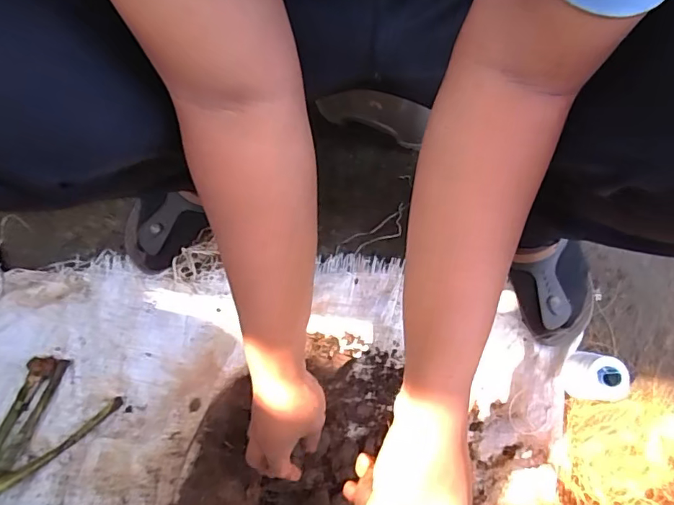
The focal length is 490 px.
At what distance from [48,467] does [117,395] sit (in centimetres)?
11.9

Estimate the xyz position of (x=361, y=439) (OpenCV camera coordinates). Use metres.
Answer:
(0.035, 0.240, 0.641)

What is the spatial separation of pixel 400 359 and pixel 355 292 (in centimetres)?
10.9

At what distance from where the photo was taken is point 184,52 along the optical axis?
315 millimetres

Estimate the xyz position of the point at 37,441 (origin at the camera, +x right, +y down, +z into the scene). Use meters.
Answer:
(-0.383, 0.246, 0.702)

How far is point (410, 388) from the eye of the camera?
353 mm

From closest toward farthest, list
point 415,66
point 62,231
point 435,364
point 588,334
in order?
point 435,364, point 415,66, point 588,334, point 62,231

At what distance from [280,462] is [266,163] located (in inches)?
12.39

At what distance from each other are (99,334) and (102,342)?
1.1cm

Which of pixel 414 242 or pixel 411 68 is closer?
pixel 414 242

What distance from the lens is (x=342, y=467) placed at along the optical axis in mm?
614

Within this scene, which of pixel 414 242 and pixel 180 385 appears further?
pixel 180 385

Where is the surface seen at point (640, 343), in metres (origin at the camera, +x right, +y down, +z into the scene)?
(0.416, 0.125, 0.630)

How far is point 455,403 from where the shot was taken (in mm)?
341

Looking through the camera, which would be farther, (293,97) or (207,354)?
(207,354)

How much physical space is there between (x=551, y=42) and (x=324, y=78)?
0.220m

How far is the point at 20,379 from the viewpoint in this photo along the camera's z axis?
72.3 centimetres

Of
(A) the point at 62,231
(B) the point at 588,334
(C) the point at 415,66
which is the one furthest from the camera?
(A) the point at 62,231

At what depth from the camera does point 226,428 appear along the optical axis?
0.664 m

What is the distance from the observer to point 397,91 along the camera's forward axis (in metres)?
0.452

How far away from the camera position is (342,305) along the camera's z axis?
685 mm

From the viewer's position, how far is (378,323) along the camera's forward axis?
672mm

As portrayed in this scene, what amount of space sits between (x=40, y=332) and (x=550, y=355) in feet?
2.245
